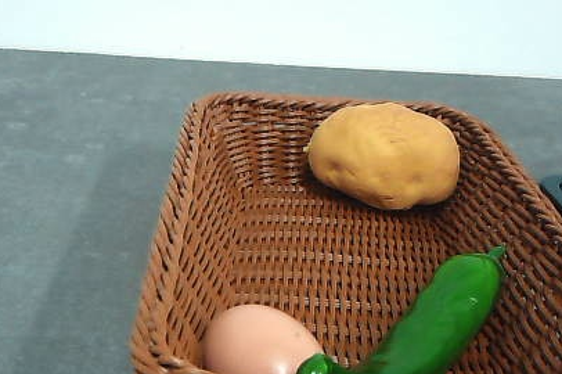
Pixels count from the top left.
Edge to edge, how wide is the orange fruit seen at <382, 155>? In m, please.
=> Something like 0.06 metres.
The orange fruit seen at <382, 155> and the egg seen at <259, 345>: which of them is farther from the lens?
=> The orange fruit is deeper.
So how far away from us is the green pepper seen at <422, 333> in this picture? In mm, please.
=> About 270 millimetres from the camera.
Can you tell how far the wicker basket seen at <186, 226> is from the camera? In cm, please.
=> The depth is 28 centimetres.
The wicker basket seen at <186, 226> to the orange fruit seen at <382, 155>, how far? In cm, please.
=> Around 15 centimetres, point to point.
